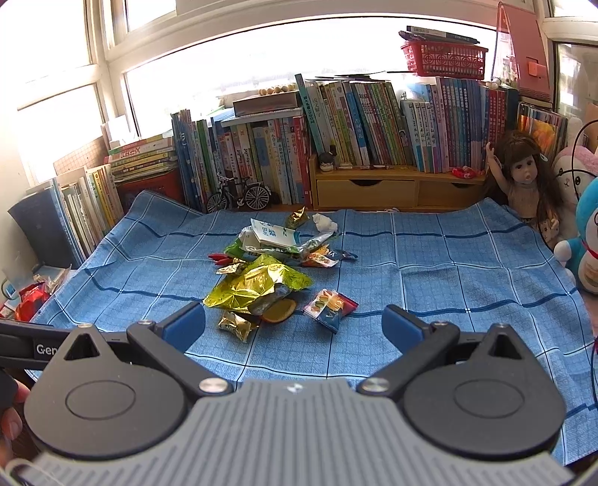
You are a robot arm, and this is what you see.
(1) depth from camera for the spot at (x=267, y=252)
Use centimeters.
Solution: ~47.8 centimeters
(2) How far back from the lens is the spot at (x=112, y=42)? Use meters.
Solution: ~0.679 meters
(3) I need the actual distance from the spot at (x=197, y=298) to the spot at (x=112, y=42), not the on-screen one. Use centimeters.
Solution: ~102.2 centimeters
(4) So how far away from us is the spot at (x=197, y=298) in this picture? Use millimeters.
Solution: ~458 millimeters
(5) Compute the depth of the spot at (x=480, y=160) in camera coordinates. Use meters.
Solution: ~0.564 meters
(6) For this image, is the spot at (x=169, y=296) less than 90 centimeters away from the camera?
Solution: yep
